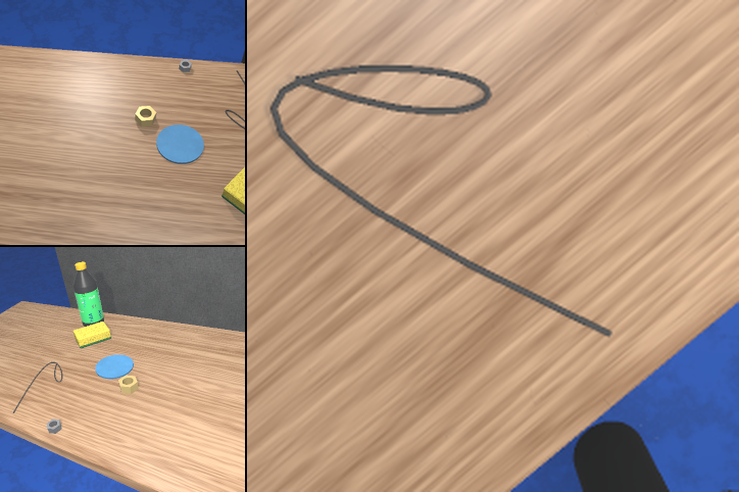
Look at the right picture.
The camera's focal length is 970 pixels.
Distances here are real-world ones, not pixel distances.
The Euclidean distance from pixel (x=385, y=11) to pixel (x=575, y=132) measures 0.10 meters.
From the lens, pixel (x=575, y=132) is about 0.44 meters away.
Pixel (x=698, y=157) lies at a distance from pixel (x=606, y=456) of about 0.71 meters.
The image puts pixel (x=294, y=461) at a depth of 0.47 meters.
From where the picture was taken, pixel (x=606, y=456) is about 1.10 meters away.
Relative to the camera, pixel (x=698, y=157) sits at a depth of 0.45 meters.
Pixel (x=385, y=11) has a depth from the camera of 0.42 meters.
